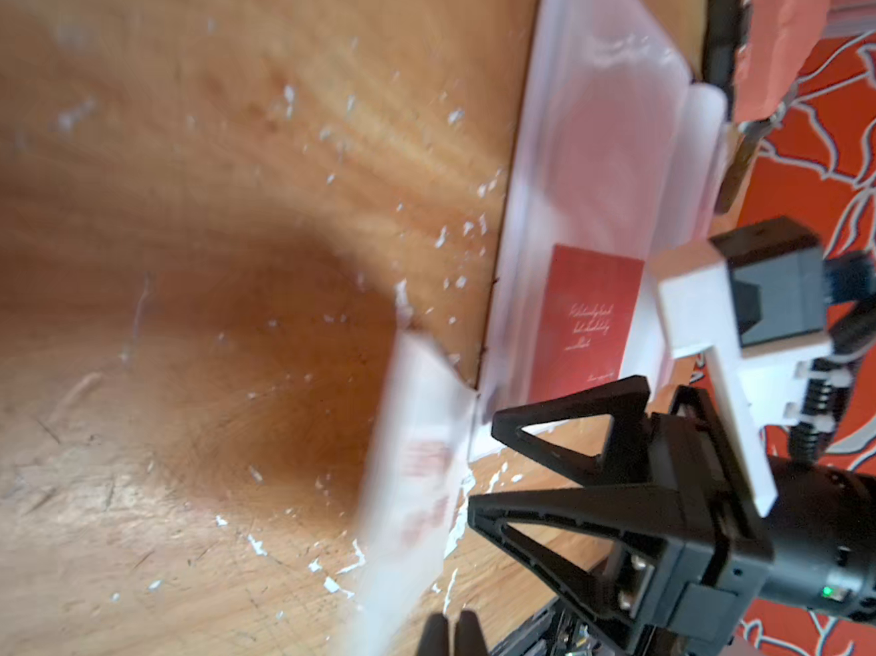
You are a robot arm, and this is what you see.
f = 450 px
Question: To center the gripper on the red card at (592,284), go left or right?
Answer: Right.

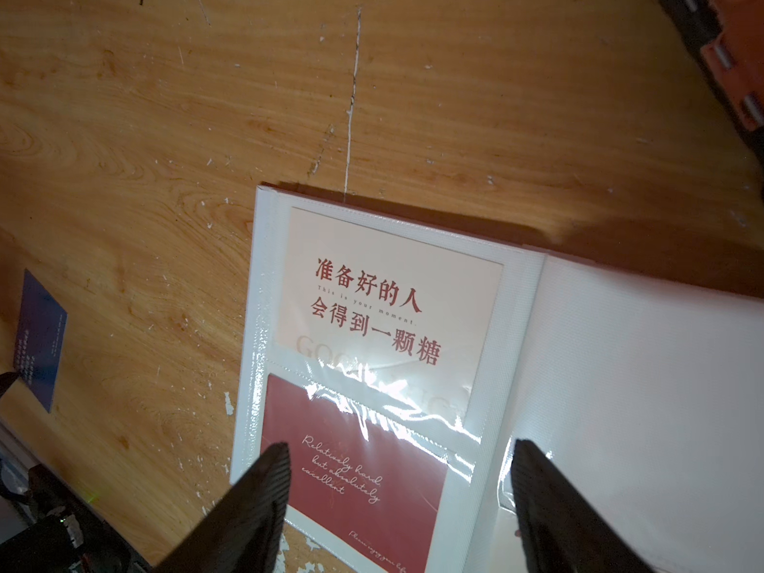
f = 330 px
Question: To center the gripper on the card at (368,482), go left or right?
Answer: Left.

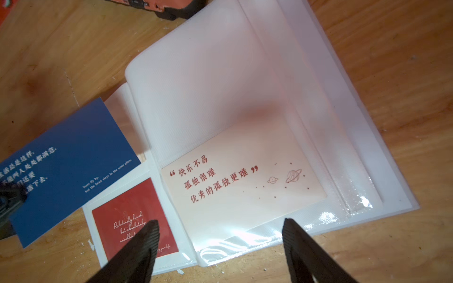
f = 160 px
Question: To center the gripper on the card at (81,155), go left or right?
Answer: Left.

